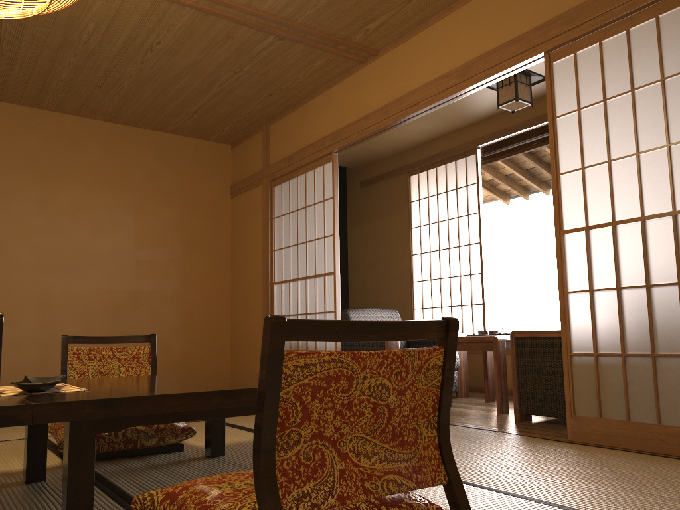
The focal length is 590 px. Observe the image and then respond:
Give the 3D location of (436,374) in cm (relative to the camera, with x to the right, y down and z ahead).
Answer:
(21, 24, 130)

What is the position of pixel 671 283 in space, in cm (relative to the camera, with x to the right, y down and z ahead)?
(139, 7, 246)

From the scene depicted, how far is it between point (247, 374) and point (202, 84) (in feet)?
9.51

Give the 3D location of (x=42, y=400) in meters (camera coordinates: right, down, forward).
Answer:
(-0.77, 0.35, 1.52)

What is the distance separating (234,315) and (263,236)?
36.4 inches

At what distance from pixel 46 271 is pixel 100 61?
6.02 feet

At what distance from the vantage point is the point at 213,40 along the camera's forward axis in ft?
12.9

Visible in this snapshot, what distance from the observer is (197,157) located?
5844mm

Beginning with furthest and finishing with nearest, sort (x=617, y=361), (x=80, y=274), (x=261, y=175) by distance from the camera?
(x=261, y=175)
(x=80, y=274)
(x=617, y=361)

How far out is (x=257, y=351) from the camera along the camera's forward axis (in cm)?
536

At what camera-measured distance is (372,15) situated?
12.1 ft

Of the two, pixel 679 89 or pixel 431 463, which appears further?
pixel 679 89

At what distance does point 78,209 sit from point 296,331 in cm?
466

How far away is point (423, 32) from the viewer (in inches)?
149

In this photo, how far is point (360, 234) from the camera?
6993 mm

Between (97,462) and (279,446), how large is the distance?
1746 millimetres

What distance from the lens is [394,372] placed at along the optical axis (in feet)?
3.93

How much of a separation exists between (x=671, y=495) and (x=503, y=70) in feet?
7.43

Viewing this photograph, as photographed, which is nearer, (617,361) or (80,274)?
(617,361)

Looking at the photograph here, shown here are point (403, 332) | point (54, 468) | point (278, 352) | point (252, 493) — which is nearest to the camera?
point (278, 352)

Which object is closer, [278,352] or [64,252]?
[278,352]

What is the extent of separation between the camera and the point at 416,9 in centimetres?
362

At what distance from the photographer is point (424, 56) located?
3758mm
